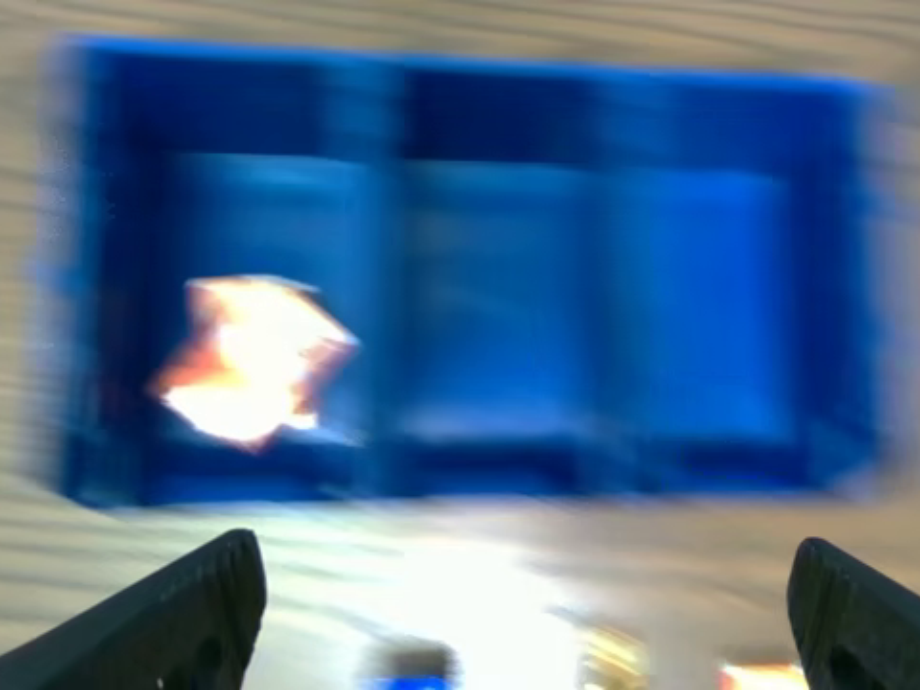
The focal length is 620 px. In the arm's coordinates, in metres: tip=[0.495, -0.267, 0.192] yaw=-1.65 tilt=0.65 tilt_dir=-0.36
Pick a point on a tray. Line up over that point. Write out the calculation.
Tray: pixel (487, 288)
Where the gripper would land: (456, 490)
Gap right in the image ≈ 0.013 m
Gap up in the image ≈ 0.091 m
Image right, in the arm's axes = (cos(yaw), sin(yaw)) = (cos(-1.65), sin(-1.65)) = (-0.079, -0.997)
Image up, in the arm's axes = (-sin(yaw), cos(yaw)) = (0.997, -0.079)
Move = gap right · image right + gap up · image up = 0.013 · (-0.079, -0.997) + 0.091 · (0.997, -0.079) = (0.090, -0.020) m
New position = tip + move = (0.495, -0.267) + (0.090, -0.020) = (0.585, -0.287) m
Length of the move = √(0.090² + (-0.020)²) = 0.092 m
Lined up before moving (within 0.02 m)? 0.092 ≥ 0.02, so no
